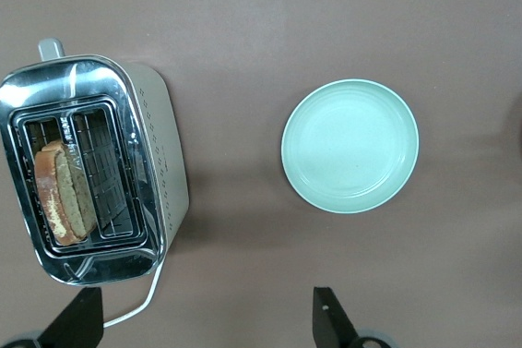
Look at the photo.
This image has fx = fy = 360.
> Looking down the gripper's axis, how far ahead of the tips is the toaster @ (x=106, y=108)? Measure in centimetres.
20.5 cm
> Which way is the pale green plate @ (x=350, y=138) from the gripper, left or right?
Right
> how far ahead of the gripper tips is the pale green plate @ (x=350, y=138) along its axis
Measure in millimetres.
376 mm
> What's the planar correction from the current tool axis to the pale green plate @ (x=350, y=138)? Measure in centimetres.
Right 18.8 cm, up 6.0 cm
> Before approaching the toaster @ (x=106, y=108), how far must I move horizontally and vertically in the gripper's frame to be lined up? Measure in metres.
Left 0.117 m, up 0.096 m
